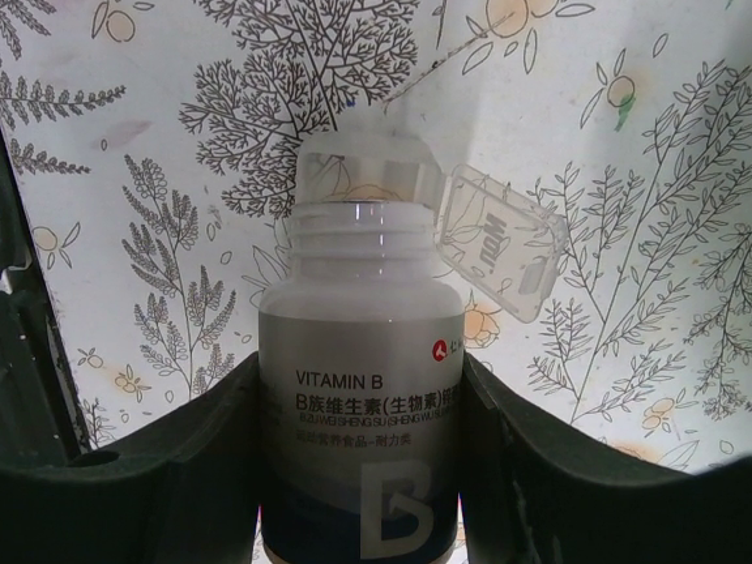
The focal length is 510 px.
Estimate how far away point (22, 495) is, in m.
0.044
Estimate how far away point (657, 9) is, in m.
0.136
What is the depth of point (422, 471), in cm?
11.0
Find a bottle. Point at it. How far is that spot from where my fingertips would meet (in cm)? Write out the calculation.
Where the fingertips would meet: pixel (363, 361), depth ≈ 14.9 cm
Bottle: pixel (360, 345), depth ≈ 10.3 cm
Forward = object depth − fingertip depth = 10.3 − 14.9 = -4.6 cm
Right of the fingertips ≈ 0.0 cm
Down from the fingertips ≈ -0.9 cm
Straight-line distance = √(forward² + right² + down²) = √((-4.6)² + 0.0² + (-0.9)²) = 4.7 cm
